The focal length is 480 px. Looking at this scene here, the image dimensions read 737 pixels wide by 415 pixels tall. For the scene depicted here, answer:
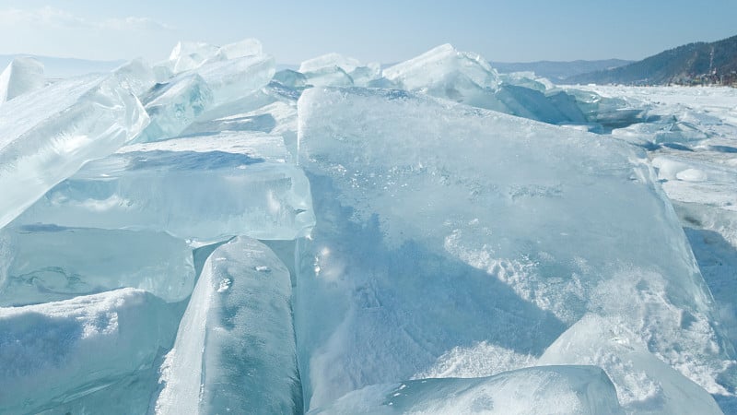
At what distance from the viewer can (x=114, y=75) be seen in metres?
1.65

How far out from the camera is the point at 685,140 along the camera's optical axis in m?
3.56

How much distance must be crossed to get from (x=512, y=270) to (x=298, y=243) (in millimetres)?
538

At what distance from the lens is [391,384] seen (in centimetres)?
75

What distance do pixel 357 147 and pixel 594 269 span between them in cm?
70

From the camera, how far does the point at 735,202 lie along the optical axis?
5.38 ft

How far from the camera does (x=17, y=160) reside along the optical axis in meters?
1.09

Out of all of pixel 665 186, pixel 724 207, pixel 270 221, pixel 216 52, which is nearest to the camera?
pixel 270 221

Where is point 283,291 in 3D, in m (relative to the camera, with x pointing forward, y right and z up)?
(1.01, -0.18, -0.18)

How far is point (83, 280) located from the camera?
1.18 m

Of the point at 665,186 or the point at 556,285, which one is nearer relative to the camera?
the point at 556,285

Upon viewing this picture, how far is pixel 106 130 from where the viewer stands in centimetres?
137

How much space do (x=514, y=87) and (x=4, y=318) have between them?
3.93 metres

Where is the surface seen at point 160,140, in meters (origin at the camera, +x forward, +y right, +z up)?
(2.11, -0.92, 0.30)

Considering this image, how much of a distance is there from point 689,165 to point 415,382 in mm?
2130

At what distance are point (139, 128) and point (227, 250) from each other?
82 cm

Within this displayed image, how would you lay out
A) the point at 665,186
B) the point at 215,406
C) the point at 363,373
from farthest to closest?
the point at 665,186, the point at 363,373, the point at 215,406

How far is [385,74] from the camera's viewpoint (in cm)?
454

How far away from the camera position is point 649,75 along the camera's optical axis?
3456 cm

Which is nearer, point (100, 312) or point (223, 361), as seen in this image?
point (223, 361)

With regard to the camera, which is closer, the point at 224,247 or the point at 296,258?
the point at 224,247

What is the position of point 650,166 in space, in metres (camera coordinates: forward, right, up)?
(1.28, 0.76, 0.11)

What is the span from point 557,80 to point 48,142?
76.0 ft
